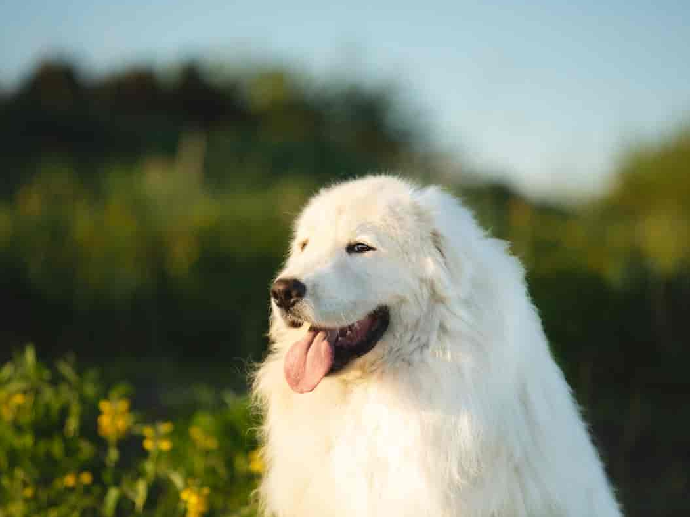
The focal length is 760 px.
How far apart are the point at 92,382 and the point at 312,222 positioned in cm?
209

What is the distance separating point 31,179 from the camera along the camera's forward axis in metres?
11.8

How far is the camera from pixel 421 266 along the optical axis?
9.25ft

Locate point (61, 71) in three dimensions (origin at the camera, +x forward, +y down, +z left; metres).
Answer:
(17.22, -4.27, 6.47)

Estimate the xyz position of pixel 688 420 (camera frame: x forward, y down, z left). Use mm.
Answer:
(7060, 1504, -3192)

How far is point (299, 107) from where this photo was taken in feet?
72.6

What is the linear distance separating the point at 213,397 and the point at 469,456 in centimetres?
279

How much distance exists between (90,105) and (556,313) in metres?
14.1

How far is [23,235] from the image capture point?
8620mm

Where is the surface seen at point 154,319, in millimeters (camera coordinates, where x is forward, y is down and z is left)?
(8310, 667, 2092)

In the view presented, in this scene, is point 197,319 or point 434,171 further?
point 434,171

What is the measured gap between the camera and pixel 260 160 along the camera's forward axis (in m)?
17.4

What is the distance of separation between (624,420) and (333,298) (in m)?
4.95

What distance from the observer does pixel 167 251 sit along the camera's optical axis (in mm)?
9011

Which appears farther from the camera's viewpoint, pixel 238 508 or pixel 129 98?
pixel 129 98

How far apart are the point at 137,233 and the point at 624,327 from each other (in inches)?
222

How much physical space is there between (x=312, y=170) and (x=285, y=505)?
15.4 meters

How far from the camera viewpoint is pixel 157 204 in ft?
33.6

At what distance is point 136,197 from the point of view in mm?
10638

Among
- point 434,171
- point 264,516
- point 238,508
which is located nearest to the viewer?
point 264,516

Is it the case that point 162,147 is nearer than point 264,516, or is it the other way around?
point 264,516

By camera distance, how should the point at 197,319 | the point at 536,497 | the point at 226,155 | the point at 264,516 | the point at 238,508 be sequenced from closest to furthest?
1. the point at 536,497
2. the point at 264,516
3. the point at 238,508
4. the point at 197,319
5. the point at 226,155

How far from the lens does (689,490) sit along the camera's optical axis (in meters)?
5.43
